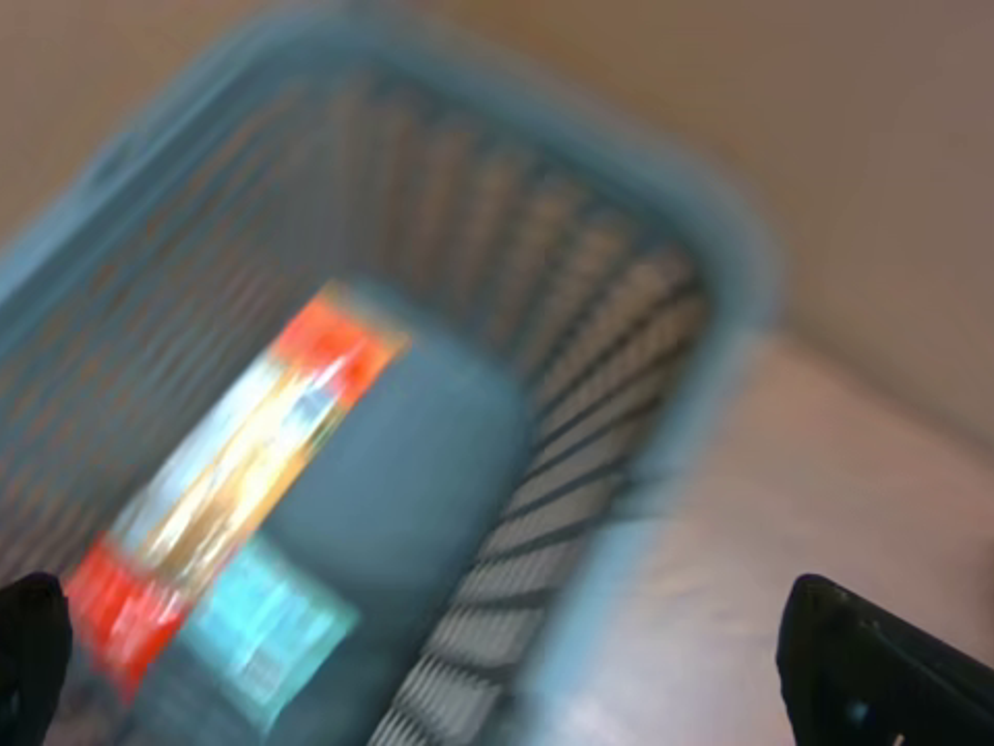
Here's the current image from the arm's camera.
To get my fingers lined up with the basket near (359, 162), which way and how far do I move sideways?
Left 37 mm.
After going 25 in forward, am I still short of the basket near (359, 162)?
No.
